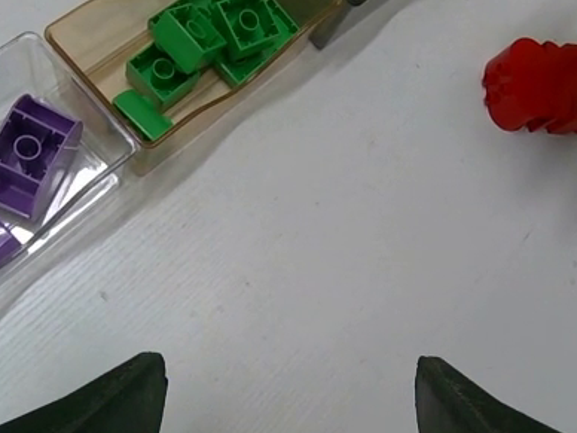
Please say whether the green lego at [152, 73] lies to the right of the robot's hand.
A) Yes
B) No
B)
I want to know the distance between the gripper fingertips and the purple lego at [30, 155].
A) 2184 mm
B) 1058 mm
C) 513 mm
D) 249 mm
D)
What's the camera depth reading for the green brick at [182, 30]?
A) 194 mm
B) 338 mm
B)
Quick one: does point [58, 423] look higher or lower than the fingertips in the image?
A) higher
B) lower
B)
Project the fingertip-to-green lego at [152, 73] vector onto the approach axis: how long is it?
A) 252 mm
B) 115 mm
A)
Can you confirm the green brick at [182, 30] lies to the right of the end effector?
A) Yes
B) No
B)
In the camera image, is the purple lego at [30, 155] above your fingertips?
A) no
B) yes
B)
